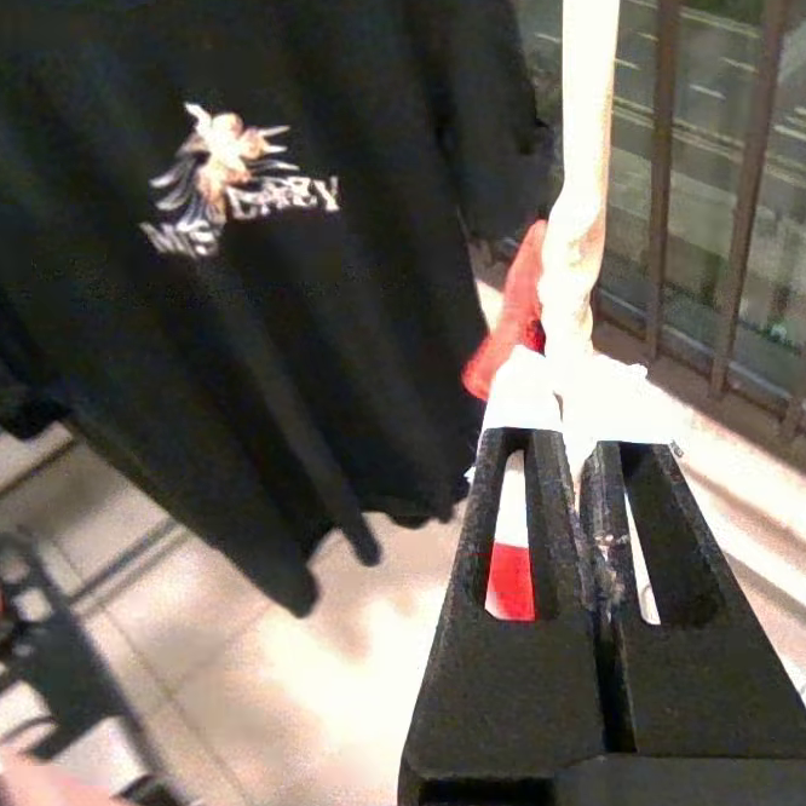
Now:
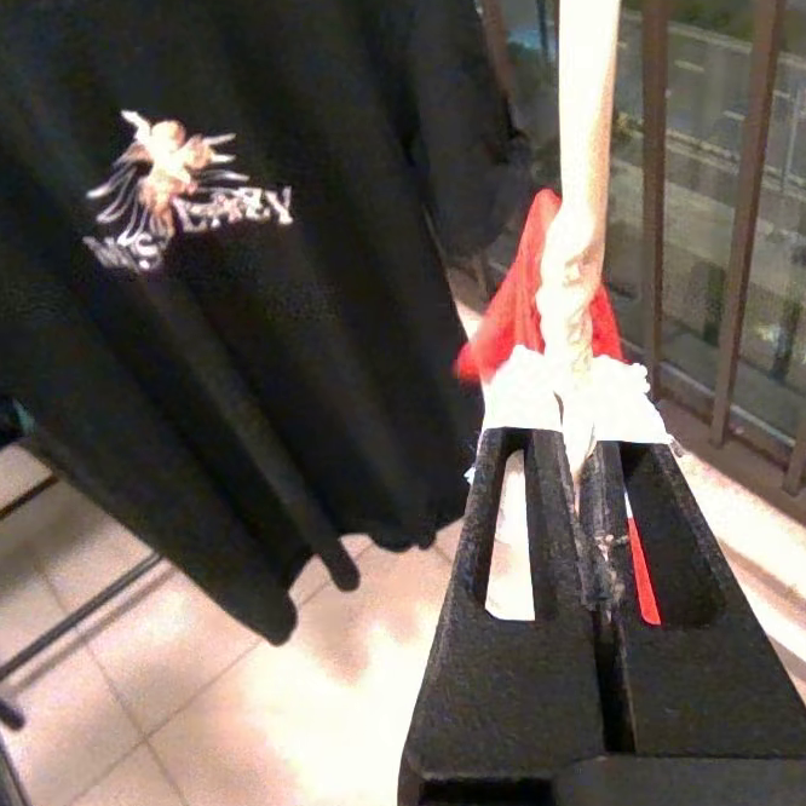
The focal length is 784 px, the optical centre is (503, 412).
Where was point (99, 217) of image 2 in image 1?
[161, 205]
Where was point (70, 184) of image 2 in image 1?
[135, 173]
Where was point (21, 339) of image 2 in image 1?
[90, 318]
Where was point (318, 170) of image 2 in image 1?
[362, 160]
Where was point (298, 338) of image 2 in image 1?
[339, 309]
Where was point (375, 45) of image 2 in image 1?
[414, 34]
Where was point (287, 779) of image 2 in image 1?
[312, 729]
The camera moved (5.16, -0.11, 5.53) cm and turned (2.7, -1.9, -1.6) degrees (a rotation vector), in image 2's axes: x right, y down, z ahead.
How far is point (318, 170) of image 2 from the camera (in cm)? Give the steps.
Same point in image 1: (362, 160)
Lens distortion: small
With the camera's turn undone = (362, 160) rotated by (-2.7, 1.9, 1.6) degrees = (397, 198)
Shift in x = 397 - 318 = 79 px
Pixels from centre = 397 - 503 = -106 px
Depth = (focal length · move right - pixels from centre · move ahead) / shift = (784 · 5.16 - (-106) · 5.53) / 79 = (4045.44 - (-586.18)) / 79 = 4631.62 / 79 = 58.6 cm
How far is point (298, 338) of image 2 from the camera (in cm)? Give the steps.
Same point in image 1: (339, 309)
Lens distortion: small
With the camera's turn undone = (339, 309) rotated by (-2.7, 1.9, 1.6) degrees = (369, 343)
Shift in x = 369 - 298 = 71 px
Pixels from centre = 369 - 503 = -134 px
Depth = (focal length · move right - pixels from centre · move ahead) / shift = (784 · 5.16 - (-134) · 5.53) / 71 = (4045.44 - (-741.02)) / 71 = 4786.46 / 71 = 67.4 cm
